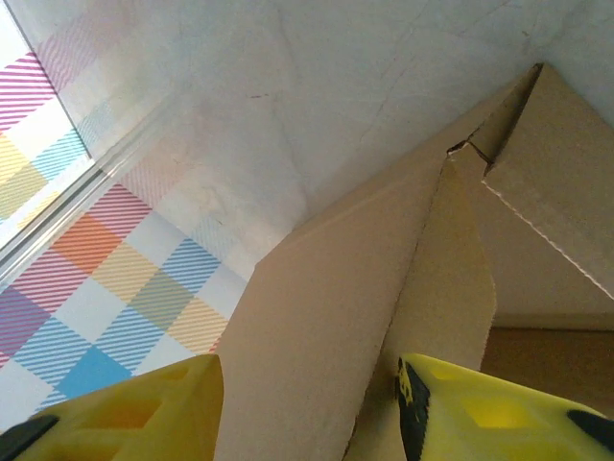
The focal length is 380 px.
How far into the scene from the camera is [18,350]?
0.636 meters

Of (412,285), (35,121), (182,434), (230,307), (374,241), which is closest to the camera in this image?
(182,434)

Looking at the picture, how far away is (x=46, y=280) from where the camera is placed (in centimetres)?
67.1

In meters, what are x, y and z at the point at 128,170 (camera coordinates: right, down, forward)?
(-0.269, -0.095, 0.578)

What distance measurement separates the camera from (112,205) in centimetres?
73.5

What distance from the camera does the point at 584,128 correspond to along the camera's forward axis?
0.122 m

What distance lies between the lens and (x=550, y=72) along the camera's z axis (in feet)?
0.406

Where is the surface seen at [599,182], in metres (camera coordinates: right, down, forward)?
(0.093, -0.015, 0.117)

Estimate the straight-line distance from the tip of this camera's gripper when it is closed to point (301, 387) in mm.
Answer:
41

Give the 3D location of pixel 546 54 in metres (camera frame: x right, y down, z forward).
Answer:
(0.080, -0.058, 0.122)

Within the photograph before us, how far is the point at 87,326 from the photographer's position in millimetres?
676

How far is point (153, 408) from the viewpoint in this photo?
0.070 metres

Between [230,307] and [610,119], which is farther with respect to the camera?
[230,307]

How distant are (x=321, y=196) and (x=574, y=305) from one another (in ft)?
0.565

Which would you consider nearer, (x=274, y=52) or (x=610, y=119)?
(x=610, y=119)

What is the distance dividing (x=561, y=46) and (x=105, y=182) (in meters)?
0.770

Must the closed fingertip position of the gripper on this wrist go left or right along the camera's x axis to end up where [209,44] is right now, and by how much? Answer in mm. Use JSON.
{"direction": "left", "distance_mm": 56}

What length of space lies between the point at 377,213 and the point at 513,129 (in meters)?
0.063

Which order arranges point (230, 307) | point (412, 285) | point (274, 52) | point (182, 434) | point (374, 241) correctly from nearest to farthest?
point (182, 434) < point (412, 285) < point (374, 241) < point (274, 52) < point (230, 307)

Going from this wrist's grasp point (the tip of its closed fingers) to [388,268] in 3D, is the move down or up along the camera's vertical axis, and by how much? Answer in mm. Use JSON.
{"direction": "up", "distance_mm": 23}

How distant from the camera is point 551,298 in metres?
0.219

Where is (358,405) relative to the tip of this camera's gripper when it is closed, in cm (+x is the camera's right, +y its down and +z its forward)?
(1.3, 0.9, 0.3)

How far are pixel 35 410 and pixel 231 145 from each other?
0.624 meters

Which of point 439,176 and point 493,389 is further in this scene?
point 439,176

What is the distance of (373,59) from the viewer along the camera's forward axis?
6.41 inches

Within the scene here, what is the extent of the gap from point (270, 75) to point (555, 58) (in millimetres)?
138

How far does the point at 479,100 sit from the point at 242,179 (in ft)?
0.772
